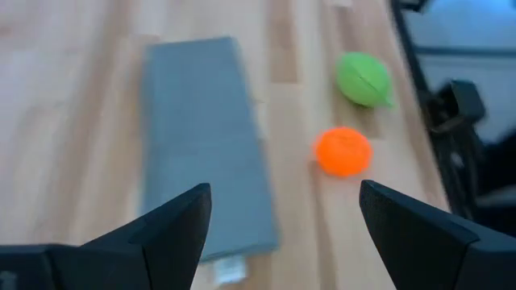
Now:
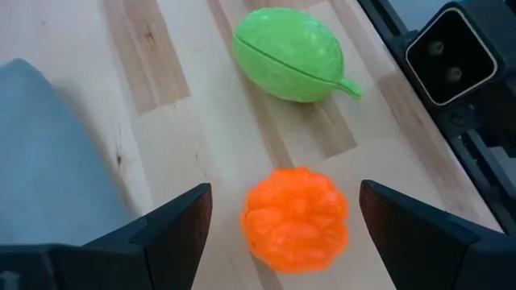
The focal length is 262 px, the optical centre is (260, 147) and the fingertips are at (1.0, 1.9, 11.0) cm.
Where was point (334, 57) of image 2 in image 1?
[386, 85]
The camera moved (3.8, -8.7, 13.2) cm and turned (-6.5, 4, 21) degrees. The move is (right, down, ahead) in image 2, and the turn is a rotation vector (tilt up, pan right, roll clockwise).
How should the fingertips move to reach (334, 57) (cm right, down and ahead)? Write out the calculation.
Same point in image 1: (386, 85)
Lens distortion: small
Without the rotation = (386, 85) rotated by (6.5, -4, -21) degrees = (333, 16)
Parallax in y = 16 - 57 = -41 px
Pixels from centre = 16 - 147 = -131 px
Depth = (focal length · move down - pixels from centre · move ahead) / parallax = (262 · (-8.7) - (-131) · 13.2) / (-41) = (-2279.4 - (-1729.2)) / (-41) = -550.2 / (-41) = 13.4 cm
Right of the camera = (x - centre x) · depth / focal length = (334 - 260) · 13.4 / 262 = 3.8 cm
Down from the camera = (y - centre y) · depth / focal length = (57 - 147) · 13.4 / 262 = -4.6 cm
Offset = (right, down, depth) - fingertips = (3.8, -4.6, 13.4) - (1.0, 1.9, 11.0) = (2.8, -6.5, 2.4) cm
Would the fingertips close on that exact spot? no
